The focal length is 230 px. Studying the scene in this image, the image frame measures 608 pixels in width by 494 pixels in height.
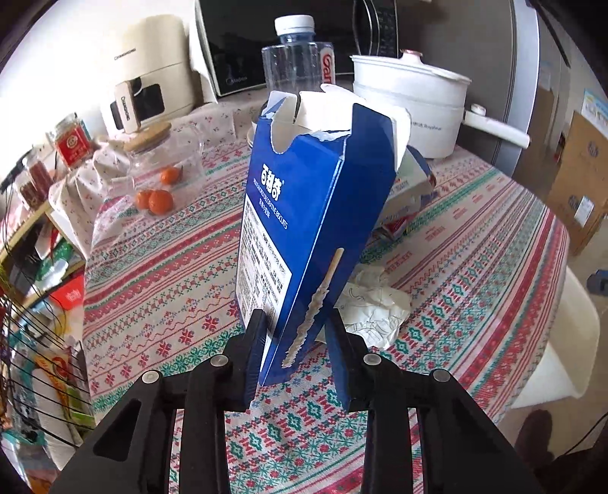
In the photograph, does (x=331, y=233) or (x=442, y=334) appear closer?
(x=331, y=233)

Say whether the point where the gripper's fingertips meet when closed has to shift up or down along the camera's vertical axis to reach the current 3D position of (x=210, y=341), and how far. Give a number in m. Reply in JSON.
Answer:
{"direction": "down", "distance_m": 0.042}

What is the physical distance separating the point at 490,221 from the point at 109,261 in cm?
56.5

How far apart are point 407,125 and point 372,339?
151 mm

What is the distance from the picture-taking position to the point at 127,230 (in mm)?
302

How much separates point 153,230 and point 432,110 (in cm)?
47.4

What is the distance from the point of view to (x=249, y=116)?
427 millimetres

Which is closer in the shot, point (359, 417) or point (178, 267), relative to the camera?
point (359, 417)

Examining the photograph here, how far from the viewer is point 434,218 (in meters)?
0.262

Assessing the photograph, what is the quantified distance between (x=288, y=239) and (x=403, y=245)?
0.190m

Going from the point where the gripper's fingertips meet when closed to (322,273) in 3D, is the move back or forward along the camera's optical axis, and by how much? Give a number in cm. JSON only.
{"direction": "back", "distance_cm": 4.2}

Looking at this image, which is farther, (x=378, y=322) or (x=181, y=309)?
(x=181, y=309)

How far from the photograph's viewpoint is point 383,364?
0.240 ft

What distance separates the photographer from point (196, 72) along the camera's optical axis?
392 mm

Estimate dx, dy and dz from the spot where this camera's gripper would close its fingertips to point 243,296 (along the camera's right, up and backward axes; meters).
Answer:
(-0.038, 0.006, -0.030)

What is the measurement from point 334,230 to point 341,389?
0.182 feet

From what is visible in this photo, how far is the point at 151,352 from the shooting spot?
18.4 cm

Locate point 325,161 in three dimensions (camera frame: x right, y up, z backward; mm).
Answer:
(9, 30, -68)

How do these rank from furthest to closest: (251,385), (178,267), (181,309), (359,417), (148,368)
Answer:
1. (178,267)
2. (181,309)
3. (148,368)
4. (359,417)
5. (251,385)

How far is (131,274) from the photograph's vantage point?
0.824ft

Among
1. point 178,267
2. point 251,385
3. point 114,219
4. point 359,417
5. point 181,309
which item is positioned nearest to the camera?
point 251,385

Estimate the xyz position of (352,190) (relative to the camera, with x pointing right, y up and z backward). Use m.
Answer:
(0.017, 0.021, -0.069)

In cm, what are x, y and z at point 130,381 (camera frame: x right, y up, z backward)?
(-16.6, -12.5, -16.3)

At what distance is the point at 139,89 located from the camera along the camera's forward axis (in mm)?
304

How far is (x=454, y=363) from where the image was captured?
15.4 centimetres

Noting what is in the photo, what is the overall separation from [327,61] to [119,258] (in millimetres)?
356

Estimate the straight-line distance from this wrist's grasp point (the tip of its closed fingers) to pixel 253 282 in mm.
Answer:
33
